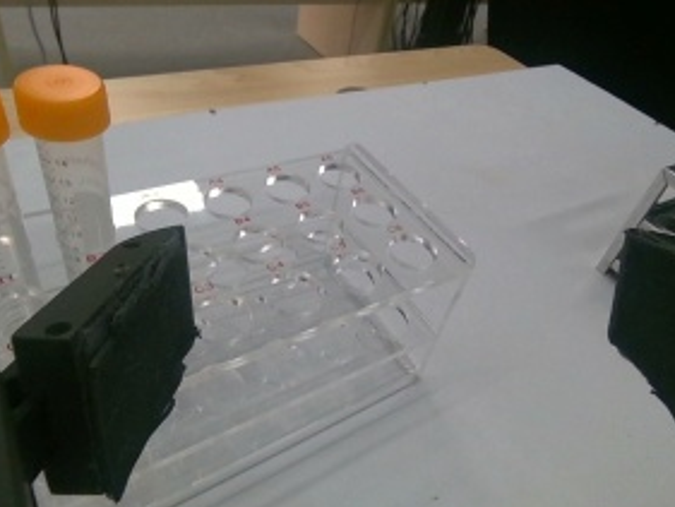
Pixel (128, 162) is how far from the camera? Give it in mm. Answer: 308 millimeters
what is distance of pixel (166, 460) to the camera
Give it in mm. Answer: 178 millimeters
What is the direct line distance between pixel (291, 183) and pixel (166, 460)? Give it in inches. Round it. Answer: 4 inches
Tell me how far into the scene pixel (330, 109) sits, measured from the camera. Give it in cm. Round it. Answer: 40 centimeters
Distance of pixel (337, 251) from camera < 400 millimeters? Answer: yes
